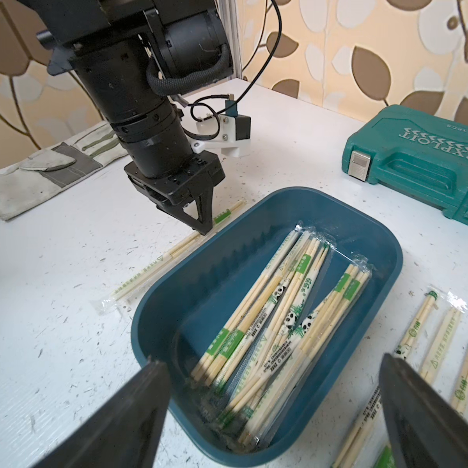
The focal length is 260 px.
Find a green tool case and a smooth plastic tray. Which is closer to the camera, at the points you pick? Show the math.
Green tool case: at (462, 168), depth ≈ 37.4 cm
Smooth plastic tray: at (189, 303), depth ≈ 28.3 cm
Depths: 28.3 < 37.4
Closer to the camera: smooth plastic tray
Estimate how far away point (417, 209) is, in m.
0.400
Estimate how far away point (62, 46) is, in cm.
18.8
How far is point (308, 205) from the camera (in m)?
0.341
